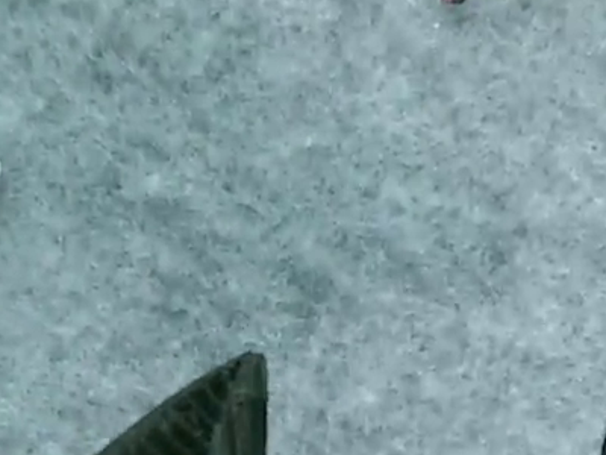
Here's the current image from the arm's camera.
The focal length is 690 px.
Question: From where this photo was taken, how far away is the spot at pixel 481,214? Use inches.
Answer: Approximately 6.2 inches.

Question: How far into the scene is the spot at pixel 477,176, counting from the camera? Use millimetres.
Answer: Approximately 158 millimetres.

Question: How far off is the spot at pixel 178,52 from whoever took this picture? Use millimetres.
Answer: Approximately 161 millimetres.

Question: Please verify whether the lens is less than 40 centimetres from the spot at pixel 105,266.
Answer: Yes.

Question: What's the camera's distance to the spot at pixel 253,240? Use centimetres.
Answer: Approximately 15.9 centimetres.

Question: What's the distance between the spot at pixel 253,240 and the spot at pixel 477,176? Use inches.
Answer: Approximately 2.1 inches.

